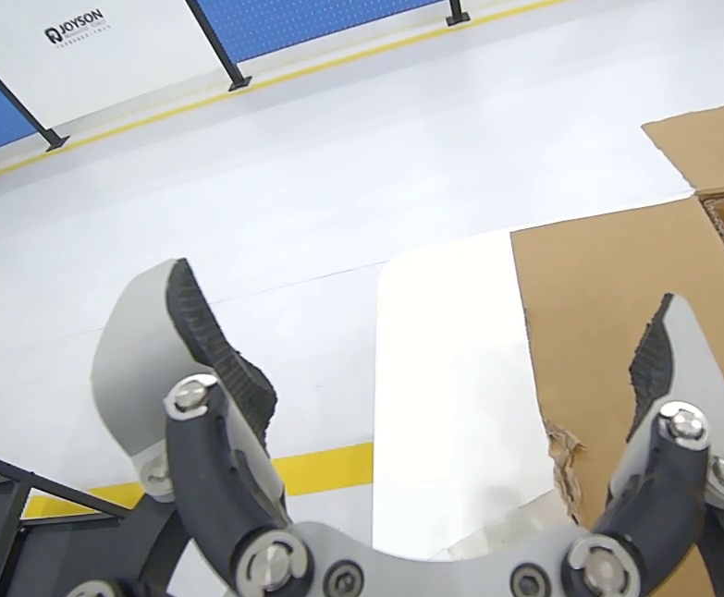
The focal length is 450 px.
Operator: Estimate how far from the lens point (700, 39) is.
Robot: The camera is 169 cm from point (700, 39).
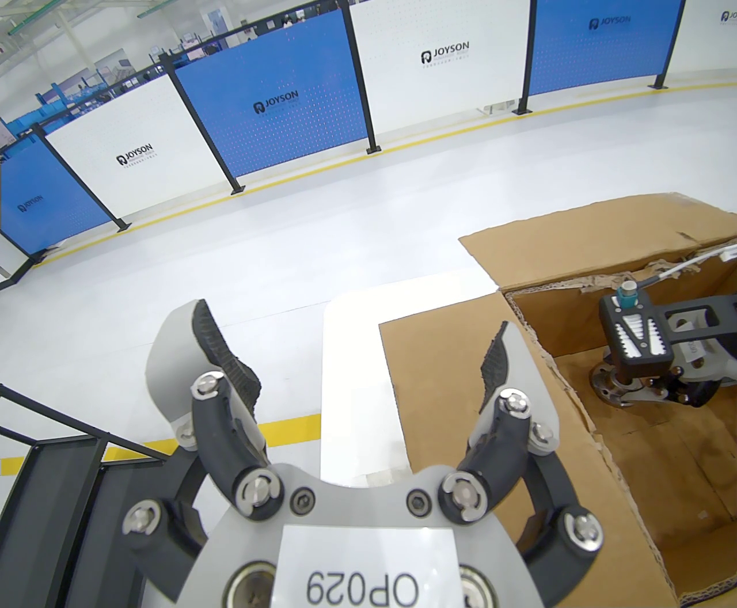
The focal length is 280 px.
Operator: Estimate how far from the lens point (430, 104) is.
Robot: The camera is 243 cm from point (430, 104).
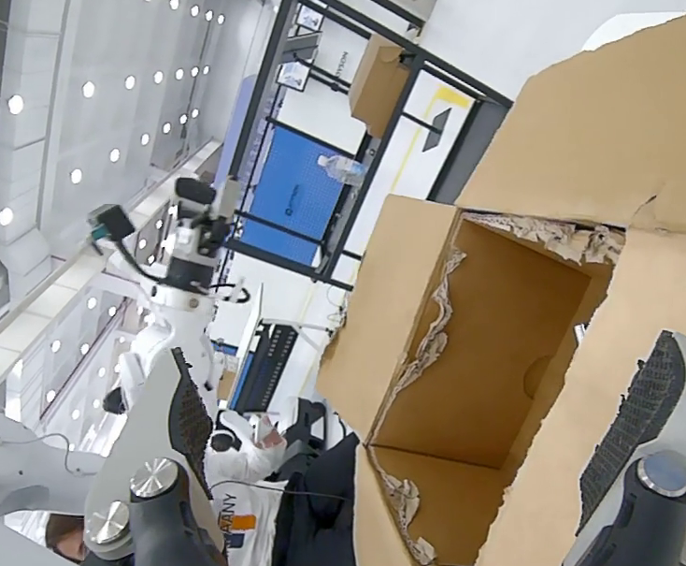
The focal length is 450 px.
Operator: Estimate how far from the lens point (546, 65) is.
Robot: The camera is 198 cm from point (546, 65).
